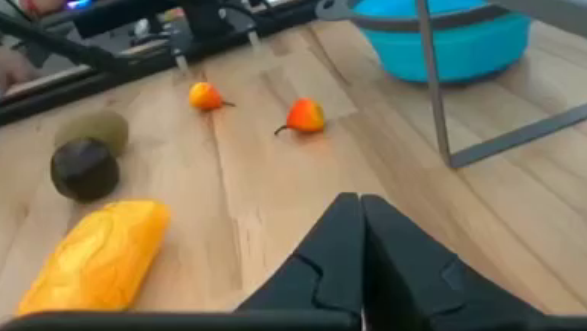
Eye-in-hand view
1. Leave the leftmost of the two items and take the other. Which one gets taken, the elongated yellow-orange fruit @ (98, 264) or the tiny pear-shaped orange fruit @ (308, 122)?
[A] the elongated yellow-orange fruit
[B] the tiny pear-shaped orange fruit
B
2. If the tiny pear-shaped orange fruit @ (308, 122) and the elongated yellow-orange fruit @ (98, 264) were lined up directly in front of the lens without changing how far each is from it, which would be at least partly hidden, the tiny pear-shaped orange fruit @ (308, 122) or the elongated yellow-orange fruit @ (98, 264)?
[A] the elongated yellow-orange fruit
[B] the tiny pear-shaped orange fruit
B
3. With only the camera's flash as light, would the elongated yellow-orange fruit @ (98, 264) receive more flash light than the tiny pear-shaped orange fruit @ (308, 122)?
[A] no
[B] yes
B
